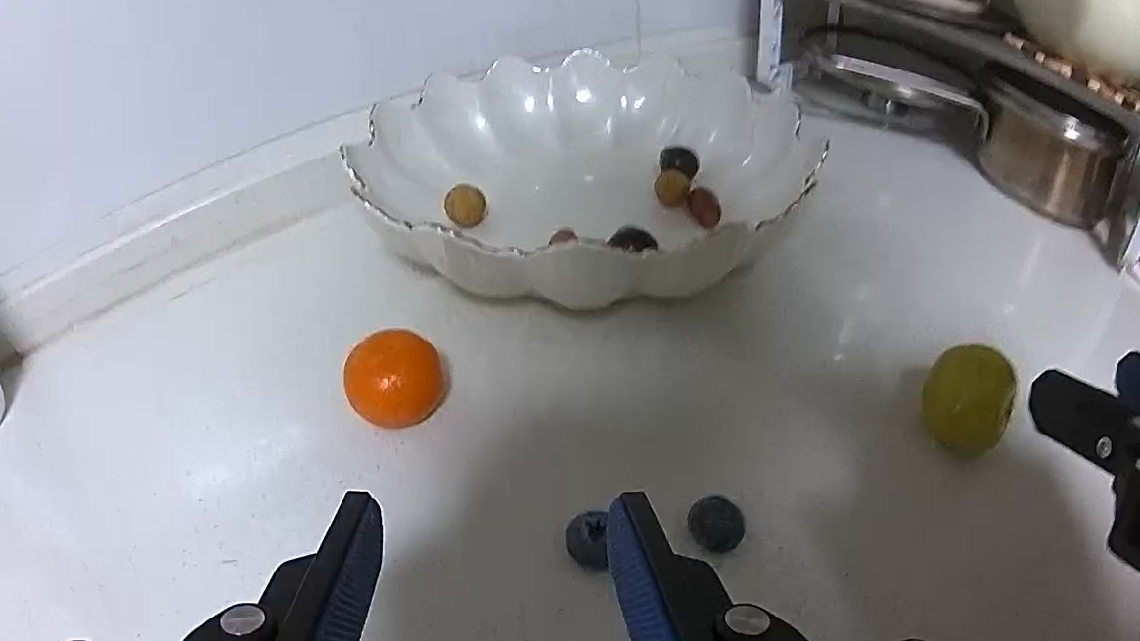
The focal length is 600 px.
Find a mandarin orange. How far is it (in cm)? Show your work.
Location: (395, 377)
Edge pixels: (342, 379), (449, 379)
Size in pixels = 449 - 342 = 107 px
Real size: about 4.7 cm
Distance = focal length * real size / size in pixels = 600 * 4.7 / 107 = 26.4 cm
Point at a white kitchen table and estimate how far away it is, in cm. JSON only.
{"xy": [128, 502], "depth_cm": 25.1}
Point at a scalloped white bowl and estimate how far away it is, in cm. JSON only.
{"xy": [588, 277], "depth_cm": 25.2}
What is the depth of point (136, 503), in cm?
25.1
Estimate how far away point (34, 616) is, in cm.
20.4
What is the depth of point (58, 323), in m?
0.364
